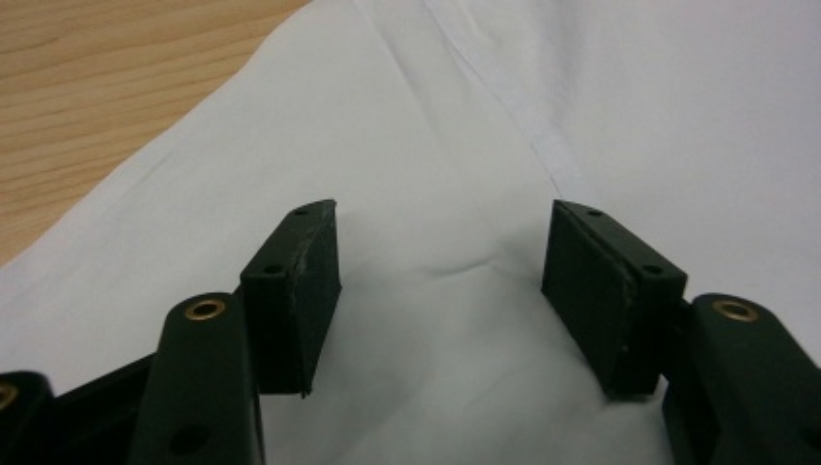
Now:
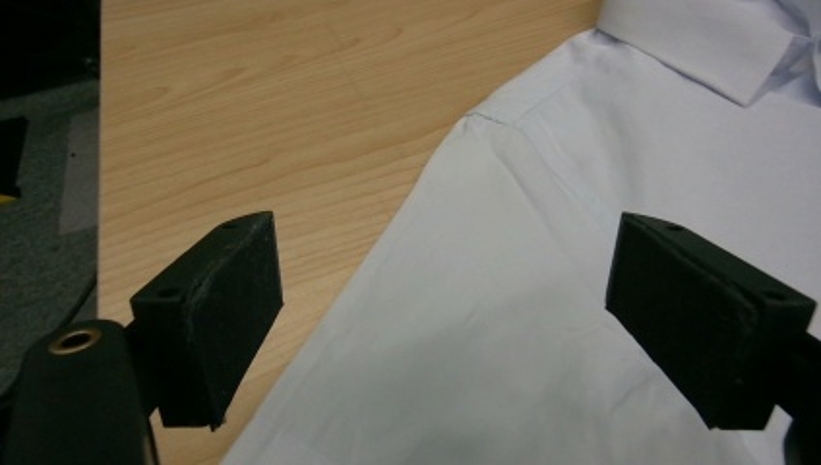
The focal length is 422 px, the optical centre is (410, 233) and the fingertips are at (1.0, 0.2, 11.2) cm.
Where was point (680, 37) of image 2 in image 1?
out of view
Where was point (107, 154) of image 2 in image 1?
out of view
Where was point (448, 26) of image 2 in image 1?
out of view
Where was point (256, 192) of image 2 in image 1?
[22, 81]
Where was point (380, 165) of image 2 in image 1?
[214, 47]
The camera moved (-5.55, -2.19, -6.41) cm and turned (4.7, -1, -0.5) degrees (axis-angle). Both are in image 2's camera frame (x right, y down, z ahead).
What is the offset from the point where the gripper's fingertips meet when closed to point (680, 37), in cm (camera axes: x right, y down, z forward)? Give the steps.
Match in image 1: out of view, so can't triangulate
Depth ~ 26.0 cm
Right of the camera ~ 16.8 cm
Down from the camera ~ -12.2 cm
From the fingertips = (right, down, depth) - fingertips = (16.8, -12.2, 26.0) - (1.0, 0.2, 11.2) = (15.8, -12.4, 14.8) cm
Between the fingers? no
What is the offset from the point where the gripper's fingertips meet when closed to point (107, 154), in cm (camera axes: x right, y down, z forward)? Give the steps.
Match in image 1: out of view, so can't triangulate
Depth ~ 24.0 cm
Right of the camera ~ -17.5 cm
Down from the camera ~ -4.5 cm
From the fingertips = (right, down, depth) - fingertips = (-17.5, -4.5, 24.0) - (1.0, 0.2, 11.2) = (-18.5, -4.7, 12.8) cm
Between the fingers? no
